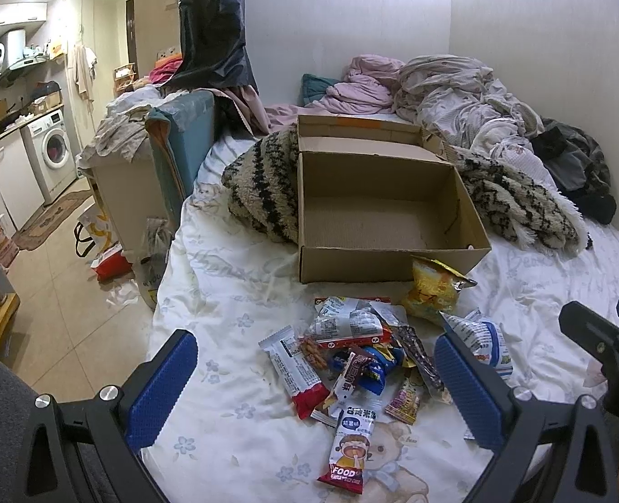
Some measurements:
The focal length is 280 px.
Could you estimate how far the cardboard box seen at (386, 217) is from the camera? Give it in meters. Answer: 0.493m
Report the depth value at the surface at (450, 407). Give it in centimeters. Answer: 24.8cm
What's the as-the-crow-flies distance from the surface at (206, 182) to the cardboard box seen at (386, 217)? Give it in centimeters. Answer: 44.7cm
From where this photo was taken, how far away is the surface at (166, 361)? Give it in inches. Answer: 3.3in
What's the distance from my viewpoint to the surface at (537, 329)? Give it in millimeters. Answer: 311mm
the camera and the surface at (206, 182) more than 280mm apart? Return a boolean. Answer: true
